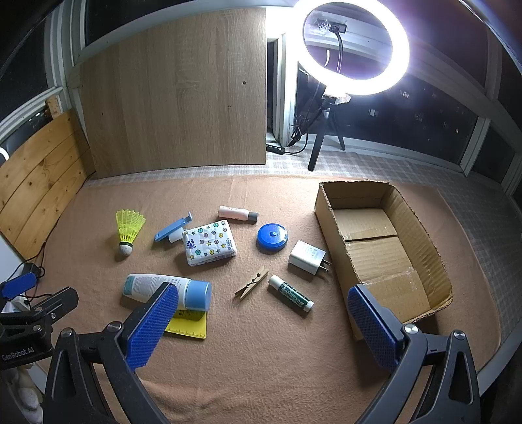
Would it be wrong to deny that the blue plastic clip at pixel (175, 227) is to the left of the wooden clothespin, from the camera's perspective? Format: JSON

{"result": "yes"}

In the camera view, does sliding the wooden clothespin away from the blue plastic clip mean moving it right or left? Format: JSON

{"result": "right"}

